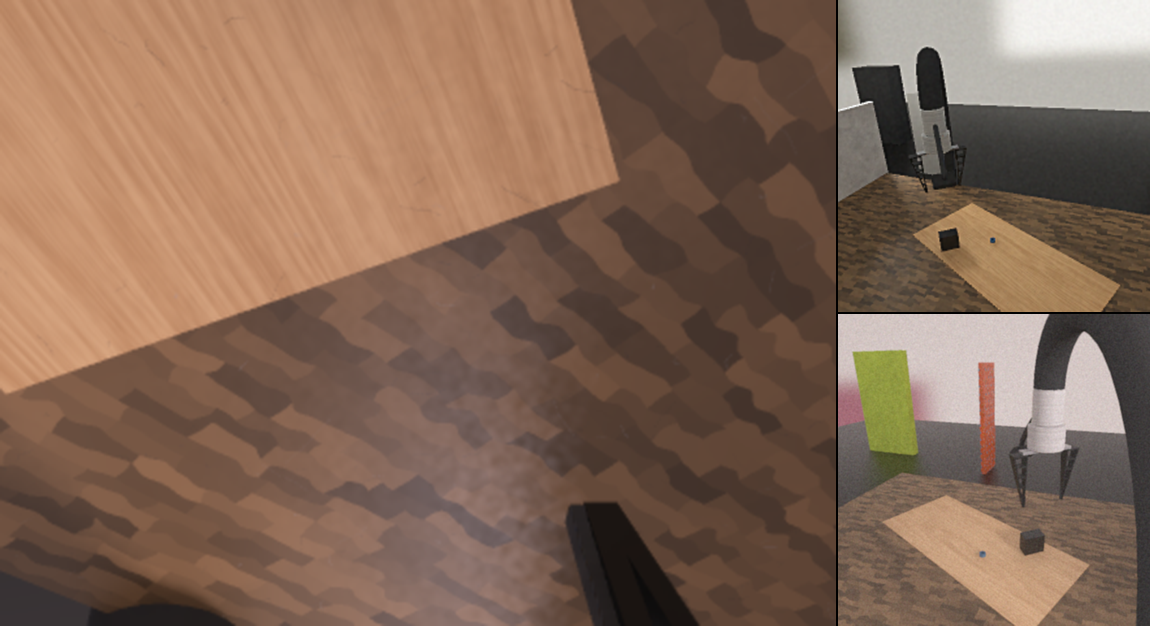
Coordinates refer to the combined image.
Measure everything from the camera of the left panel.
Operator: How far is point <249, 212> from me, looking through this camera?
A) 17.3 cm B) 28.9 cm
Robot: B
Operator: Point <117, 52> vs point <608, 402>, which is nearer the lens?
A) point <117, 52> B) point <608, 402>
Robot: A
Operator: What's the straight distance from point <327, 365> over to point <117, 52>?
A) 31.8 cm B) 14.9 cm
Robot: B
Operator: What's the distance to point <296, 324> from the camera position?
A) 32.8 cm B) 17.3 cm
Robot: A
